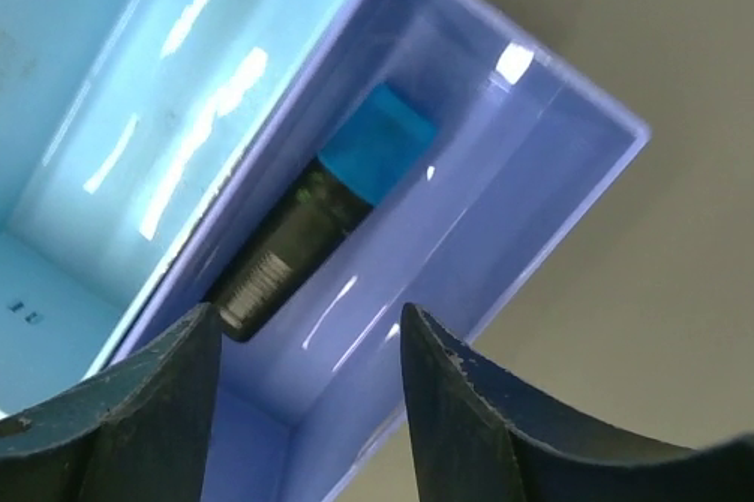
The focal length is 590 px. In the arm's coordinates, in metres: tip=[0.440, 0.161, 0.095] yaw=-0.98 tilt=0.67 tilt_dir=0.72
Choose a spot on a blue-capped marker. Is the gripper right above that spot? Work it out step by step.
Blue-capped marker: pixel (312, 225)
Where the gripper would land: (329, 259)
Offset right in the picture ~ -0.006 m
Offset up in the picture ~ 0.013 m
Picture right, in the arm's axes = (cos(yaw), sin(yaw)) = (cos(-0.98), sin(-0.98)) = (0.557, -0.830)
Picture up, in the arm's axes = (-sin(yaw), cos(yaw)) = (0.830, 0.557)
Move = offset right * picture right + offset up * picture up = -0.006 * (0.557, -0.830) + 0.013 * (0.830, 0.557) = (0.007, 0.012) m
Target = tip + move = (0.440, 0.161) + (0.007, 0.012) = (0.447, 0.173) m
Distance to move = sqrt(0.007**2 + 0.012**2) = 0.014 m
Lined up (within 0.02 m)? 0.014 < 0.02, so yes
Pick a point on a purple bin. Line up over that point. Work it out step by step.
Purple bin: pixel (528, 234)
Where the gripper would land: (329, 259)
Offset right in the picture ~ 0.056 m
Offset up in the picture ~ 0.020 m
Picture right, in the arm's axes = (cos(yaw), sin(yaw)) = (cos(-0.98), sin(-0.98)) = (0.557, -0.830)
Picture up, in the arm's axes = (-sin(yaw), cos(yaw)) = (0.830, 0.557)
Move = offset right * picture right + offset up * picture up = 0.056 * (0.557, -0.830) + 0.020 * (0.830, 0.557) = (0.048, -0.035) m
Target = tip + move = (0.440, 0.161) + (0.048, -0.035) = (0.488, 0.126) m
Distance to move = sqrt(0.048**2 + (-0.035)**2) = 0.059 m
Lined up already (within 0.02 m)? 0.059 >= 0.02, so no
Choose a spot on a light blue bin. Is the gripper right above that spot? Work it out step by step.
Light blue bin: pixel (72, 173)
Where the gripper would land: (329, 259)
Offset right in the picture ~ -0.100 m
Offset up in the picture ~ 0.029 m
Picture right, in the arm's axes = (cos(yaw), sin(yaw)) = (cos(-0.98), sin(-0.98)) = (0.557, -0.830)
Picture up, in the arm's axes = (-sin(yaw), cos(yaw)) = (0.830, 0.557)
Move = offset right * picture right + offset up * picture up = -0.100 * (0.557, -0.830) + 0.029 * (0.830, 0.557) = (-0.032, 0.099) m
Target = tip + move = (0.440, 0.161) + (-0.032, 0.099) = (0.408, 0.260) m
Distance to move = sqrt((-0.032)**2 + 0.099**2) = 0.104 m
Lined up (within 0.02 m)? 0.104 >= 0.02, so no
